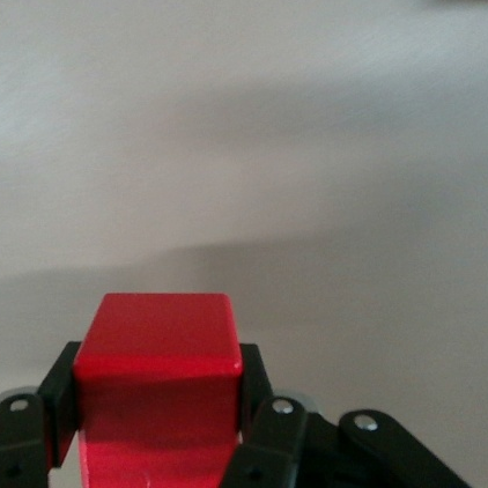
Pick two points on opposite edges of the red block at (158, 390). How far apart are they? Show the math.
True size ≈ 4.8 cm
Opposite edges: (76, 390), (238, 390)
Apparent size = 238 − 76 = 162 px
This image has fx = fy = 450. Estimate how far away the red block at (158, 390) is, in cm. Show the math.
Distance from the camera = focal length × true size ÷ apparent size = 450 × 4.8 ÷ 162 = 13.3 cm
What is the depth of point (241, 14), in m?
0.224
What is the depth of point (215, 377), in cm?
13.0
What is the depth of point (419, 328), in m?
0.264
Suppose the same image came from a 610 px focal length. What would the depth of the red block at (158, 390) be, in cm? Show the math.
Distance from the camera = focal length × true size ÷ apparent size = 610 × 4.8 ÷ 162 = 18.1 cm
